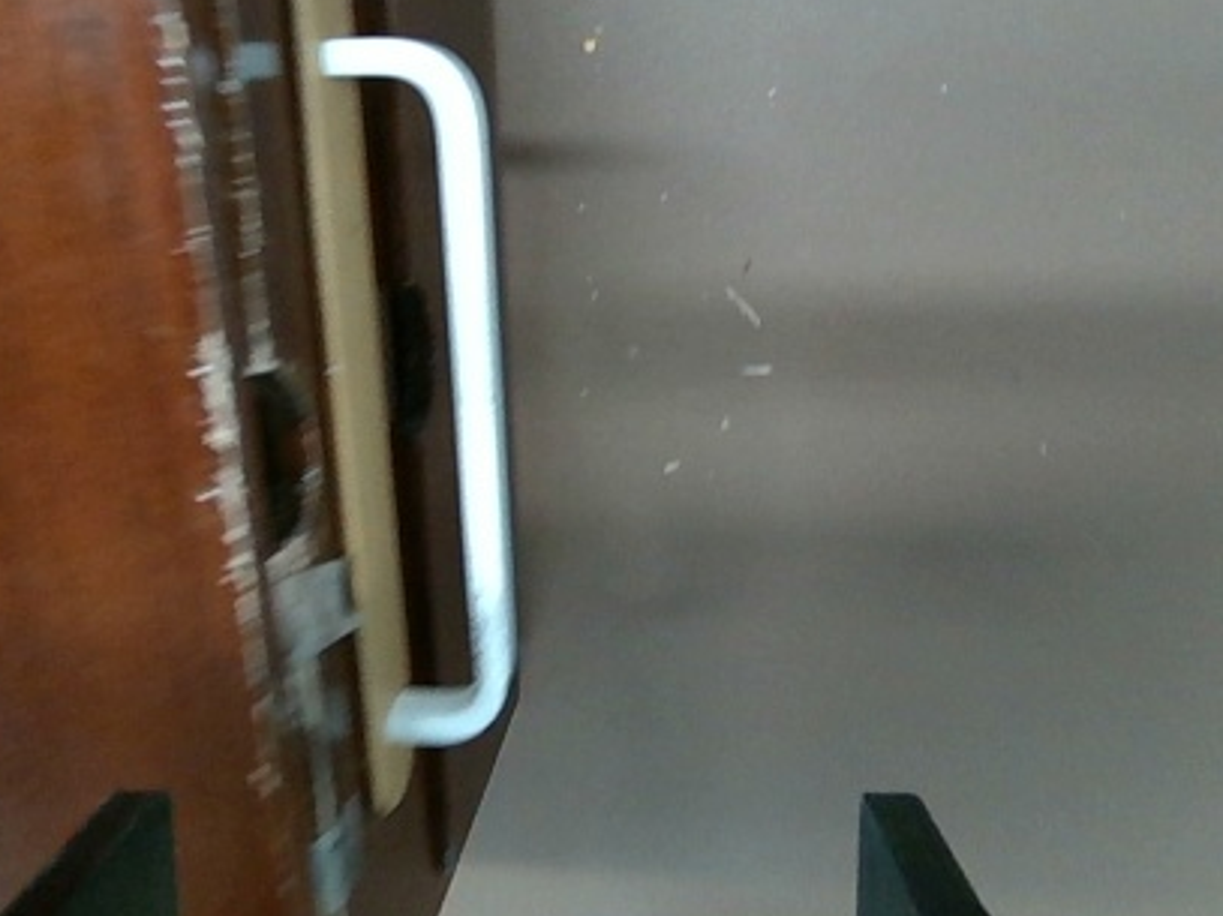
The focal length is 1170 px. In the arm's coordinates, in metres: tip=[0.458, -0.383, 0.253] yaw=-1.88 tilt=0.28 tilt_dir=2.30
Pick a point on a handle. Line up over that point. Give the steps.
Handle: at (431, 716)
Going straight down, the gripper lands at: (664, 325)
Gap right in the image ≈ -0.043 m
Gap up in the image ≈ -0.054 m
Image right, in the arm's axes = (cos(yaw), sin(yaw)) = (cos(-1.88), sin(-1.88)) = (-0.304, -0.953)
Image up, in the arm's axes = (-sin(yaw), cos(yaw)) = (0.953, -0.304)
Move = gap right × image right + gap up × image up = -0.043 × (-0.304, -0.953) + (-0.054) × (0.953, -0.304) = (-0.038, 0.057) m
Target = tip + move = (0.458, -0.383) + (-0.038, 0.057) = (0.420, -0.326) m
Distance to move = √((-0.038)² + 0.057²) = 0.069 m
Lined up already (within 0.02 m)? 0.069 ≥ 0.02, so no
